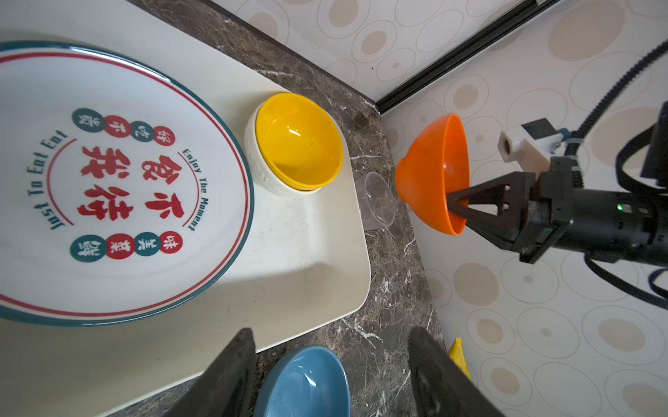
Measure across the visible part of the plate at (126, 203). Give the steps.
True size ≈ 19.7 cm
Edge pixels: (126, 57), (126, 321)
Size in the image = 321 - 57 = 264 px
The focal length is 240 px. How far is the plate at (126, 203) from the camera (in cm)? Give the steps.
Depth = focal length × true size / size in the image = 240 × 19.7 / 264 = 17.9 cm
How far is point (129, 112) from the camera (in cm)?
20.5
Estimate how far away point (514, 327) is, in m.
0.565
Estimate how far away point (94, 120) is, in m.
0.186
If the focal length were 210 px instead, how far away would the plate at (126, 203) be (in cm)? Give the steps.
Depth = focal length × true size / size in the image = 210 × 19.7 / 264 = 15.7 cm
